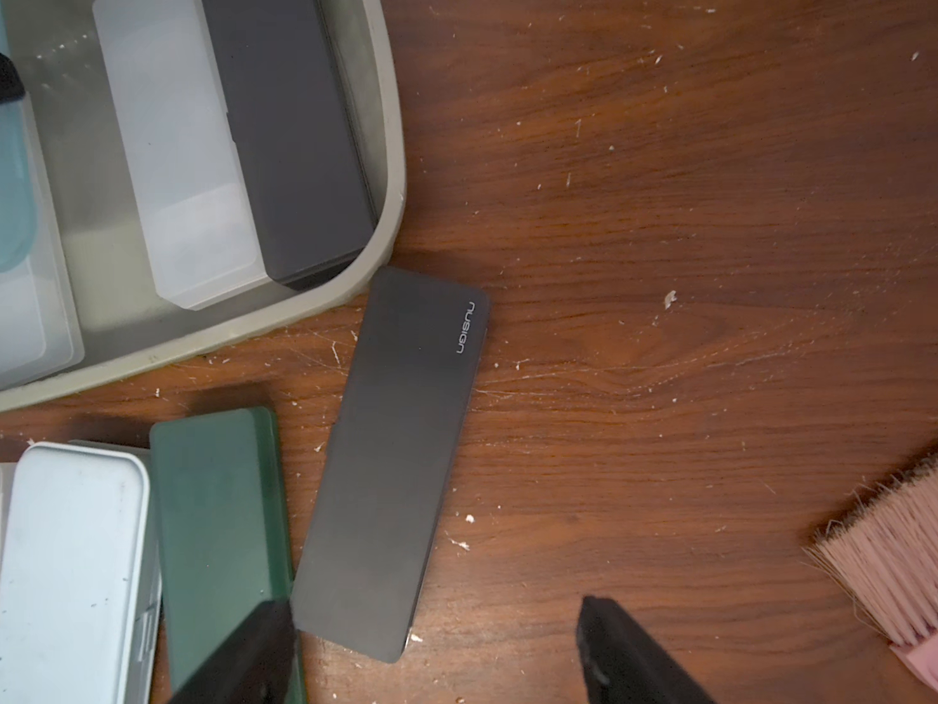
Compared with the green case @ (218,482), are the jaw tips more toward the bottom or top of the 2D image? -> The jaw tips are nearer the bottom of the 2D image than the green case @ (218,482).
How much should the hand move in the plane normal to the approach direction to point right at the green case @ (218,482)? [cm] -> To line the gripper up with the green case @ (218,482) in its own frame, it should move 11.6 cm to the left and 7.2 cm down.
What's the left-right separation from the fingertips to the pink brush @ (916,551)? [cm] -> The sideways correction needed to align the end effector with the pink brush @ (916,551) is 25.3 cm to the right.
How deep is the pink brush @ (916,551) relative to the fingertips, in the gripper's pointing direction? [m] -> In the gripper's forward direction, the gap from the tips to the pink brush @ (916,551) measures 0.096 m.
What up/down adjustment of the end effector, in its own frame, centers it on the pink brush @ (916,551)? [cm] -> The TCP, moving up or down in the gripper frame to center on the pink brush @ (916,551), needs to go 7.9 cm down.
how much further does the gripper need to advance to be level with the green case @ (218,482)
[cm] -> The approach-axis offset between the TCP and the green case @ (218,482) is 13.5 cm.
